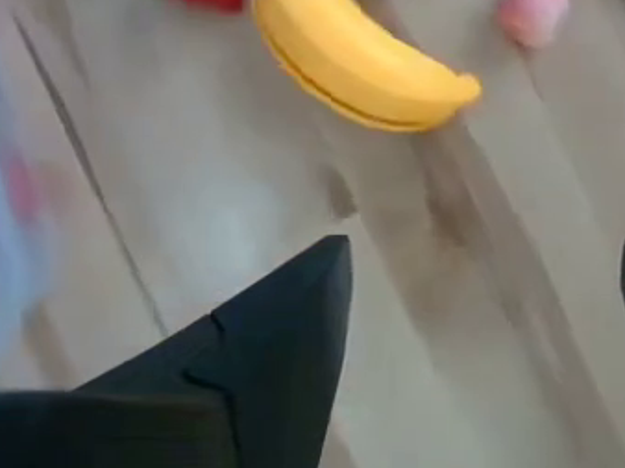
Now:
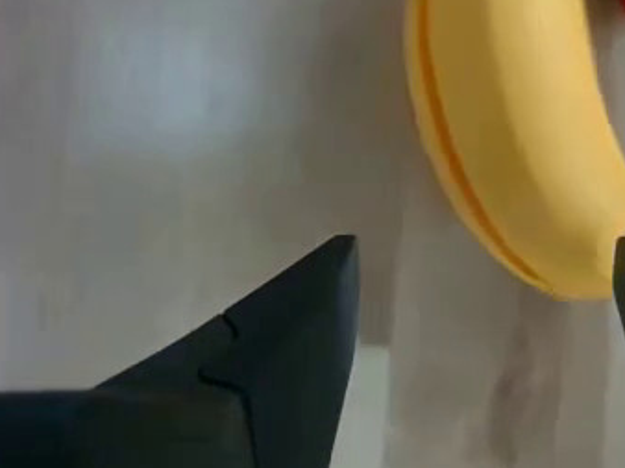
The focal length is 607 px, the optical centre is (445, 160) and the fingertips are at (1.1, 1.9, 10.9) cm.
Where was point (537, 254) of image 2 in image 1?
[404, 114]
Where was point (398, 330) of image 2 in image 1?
[356, 198]
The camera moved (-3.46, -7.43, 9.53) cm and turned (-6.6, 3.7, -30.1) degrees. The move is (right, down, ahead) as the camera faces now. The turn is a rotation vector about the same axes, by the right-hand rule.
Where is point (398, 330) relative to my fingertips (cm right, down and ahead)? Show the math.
In image 1: (356, 198)
Lens distortion: small
With the camera's turn undone = (356, 198) rotated by (6.6, -3.7, 30.1) degrees = (328, 70)
Shift in y = 70 - 330 = -260 px
Pixels from centre = 70 - 160 = -90 px
Depth = (focal length * move down - pixels from centre * move ahead) / shift = (607 * (-7.43) - (-90) * 9.53) / (-260) = (-4510.01 - (-857.7)) / (-260) = -3652.31 / (-260) = 14.0 cm
Right of the camera = (x - centre x) * depth / focal length = (398 - 445) * 14.0 / 607 = -1.1 cm
Down from the camera = (y - centre y) * depth / focal length = (330 - 160) * 14.0 / 607 = 3.9 cm
From the fingertips = (right, down, depth) - fingertips = (-1.1, 3.9, 14.0) - (1.1, 1.9, 10.9) = (-2.2, 2.0, 3.1) cm
Would the fingertips close on that exact spot? no
